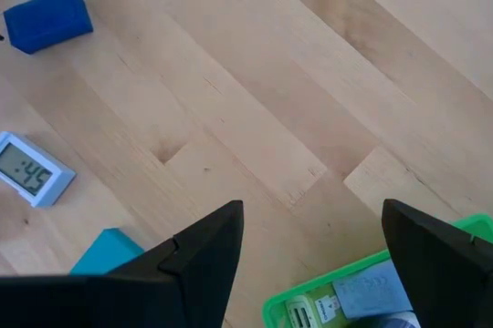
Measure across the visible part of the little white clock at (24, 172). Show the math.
Actual size ≈ 3.5 cm
Endpoints: (14, 188), (40, 150)
Size in pixels = sqrt((40 - 14)^2 + (188 - 150)^2) = 46 px
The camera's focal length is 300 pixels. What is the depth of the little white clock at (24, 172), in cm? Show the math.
Distance = focal length * actual size / size in pixels = 300 * 3.5 / 46 = 22.8 cm
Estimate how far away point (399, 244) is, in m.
0.093
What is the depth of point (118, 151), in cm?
25.0
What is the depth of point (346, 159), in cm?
24.6
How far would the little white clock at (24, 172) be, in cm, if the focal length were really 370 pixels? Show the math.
Distance = focal length * actual size / size in pixels = 370 * 3.5 / 46 = 28.2 cm
